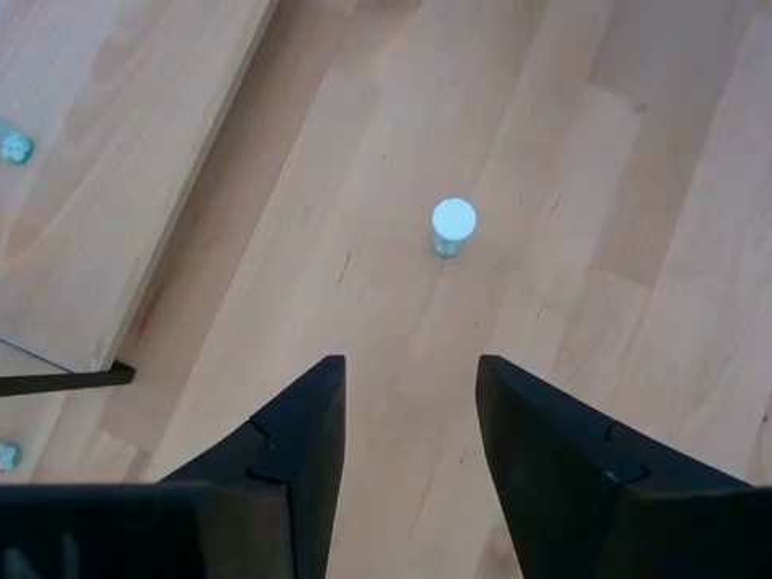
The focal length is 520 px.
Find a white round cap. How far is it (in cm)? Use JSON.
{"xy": [455, 217], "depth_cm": 32.2}
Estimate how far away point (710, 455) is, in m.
0.347
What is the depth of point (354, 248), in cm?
38.6
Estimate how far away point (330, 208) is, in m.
0.391
